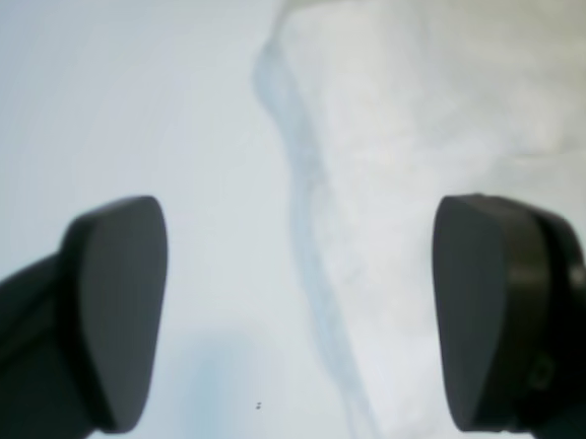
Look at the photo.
camera proximity the point at column 74, row 278 vs the point at column 326, row 204 - the point at column 74, row 278
camera range to the point at column 417, row 194 - 19.9 cm
camera-to-point at column 184, row 368 distance - 22.7 cm
the point at column 222, row 277 camera depth - 22.5 cm
the point at column 100, row 48 z-depth - 26.3 cm
measured depth of the point at column 168, row 51 - 24.8 cm
